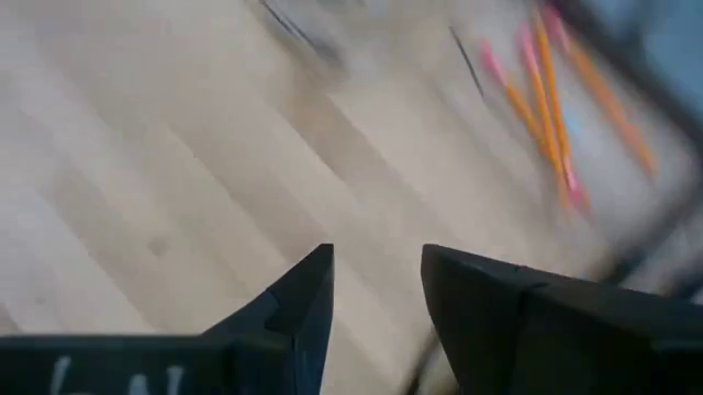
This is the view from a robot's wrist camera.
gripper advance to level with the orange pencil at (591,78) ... 289 mm
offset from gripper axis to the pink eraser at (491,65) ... right 139 mm / up 53 mm
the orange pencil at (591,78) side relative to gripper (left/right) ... right
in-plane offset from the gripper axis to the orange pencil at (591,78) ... right 240 mm / up 41 mm
